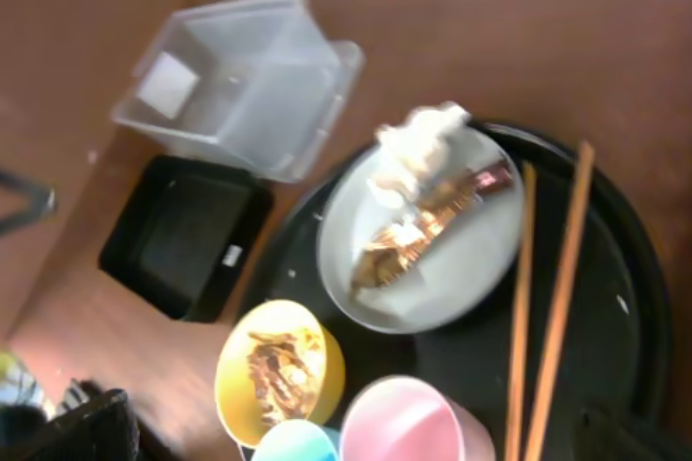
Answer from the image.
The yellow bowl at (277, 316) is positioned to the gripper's left.
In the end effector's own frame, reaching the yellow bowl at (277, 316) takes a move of 6.4 cm to the left, 15.1 cm down and 27.3 cm forward.
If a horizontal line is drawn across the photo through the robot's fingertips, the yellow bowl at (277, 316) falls above it.
